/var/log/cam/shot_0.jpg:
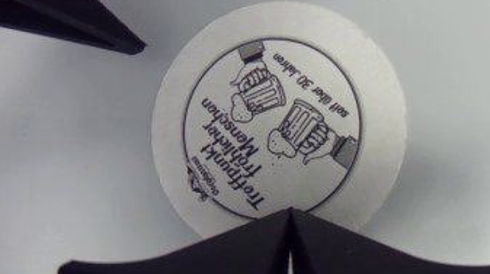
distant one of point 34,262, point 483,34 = point 34,262
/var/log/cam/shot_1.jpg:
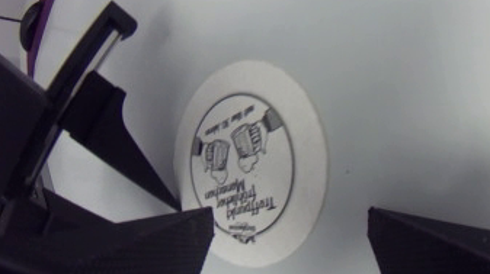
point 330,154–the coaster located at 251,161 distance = 4.2 centimeters
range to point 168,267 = 8.5 centimeters
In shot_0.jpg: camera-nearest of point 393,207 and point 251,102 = point 393,207
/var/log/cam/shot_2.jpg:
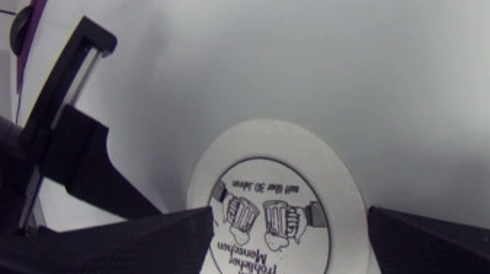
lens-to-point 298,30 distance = 13.4 centimeters
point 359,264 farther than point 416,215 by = 2.1 centimeters
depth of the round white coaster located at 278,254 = 13.5 centimeters
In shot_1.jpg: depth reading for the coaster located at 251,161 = 15.7 centimeters
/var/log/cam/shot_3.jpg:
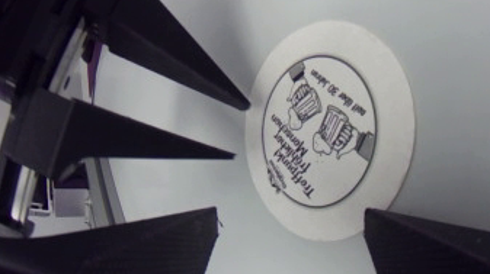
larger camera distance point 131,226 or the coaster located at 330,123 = the coaster located at 330,123
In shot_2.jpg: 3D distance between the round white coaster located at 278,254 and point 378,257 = 4.6 centimeters
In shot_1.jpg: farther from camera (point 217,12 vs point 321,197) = point 217,12
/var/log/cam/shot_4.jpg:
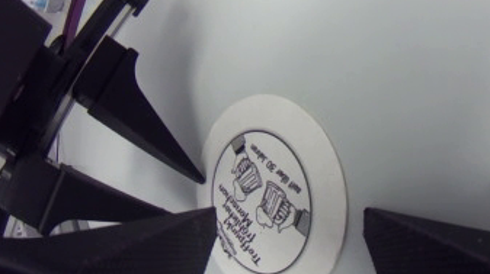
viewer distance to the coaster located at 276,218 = 14.5 centimeters
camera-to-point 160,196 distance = 23.7 centimeters
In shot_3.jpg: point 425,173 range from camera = 10.1 centimeters
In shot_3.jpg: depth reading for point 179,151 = 13.9 centimeters
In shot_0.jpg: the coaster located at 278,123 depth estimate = 12.3 centimeters
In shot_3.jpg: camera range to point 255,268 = 18.0 centimeters
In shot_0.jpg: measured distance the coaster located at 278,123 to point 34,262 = 17.6 centimeters
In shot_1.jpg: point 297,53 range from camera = 14.1 centimeters
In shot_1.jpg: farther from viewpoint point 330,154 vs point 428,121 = point 330,154
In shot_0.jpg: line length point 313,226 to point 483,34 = 9.6 centimeters
